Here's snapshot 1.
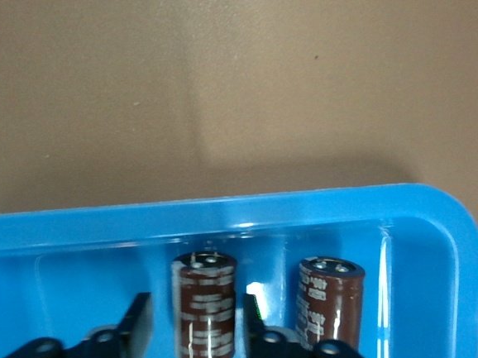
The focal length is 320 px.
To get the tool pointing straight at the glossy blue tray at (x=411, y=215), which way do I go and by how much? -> Right: 0.093 metres and up: 0.059 metres.
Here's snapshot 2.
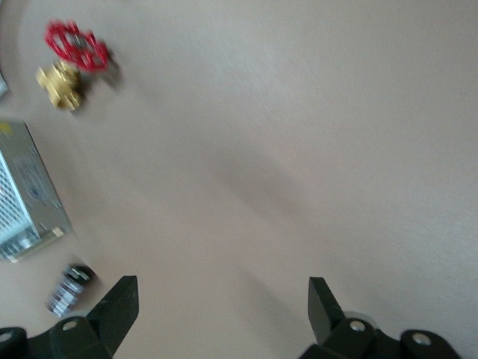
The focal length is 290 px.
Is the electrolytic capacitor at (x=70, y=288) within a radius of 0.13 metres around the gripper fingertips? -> No.
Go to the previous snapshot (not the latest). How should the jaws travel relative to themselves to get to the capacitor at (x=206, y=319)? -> Right: 0.006 metres, up: 0.013 metres and back: 0.024 metres.
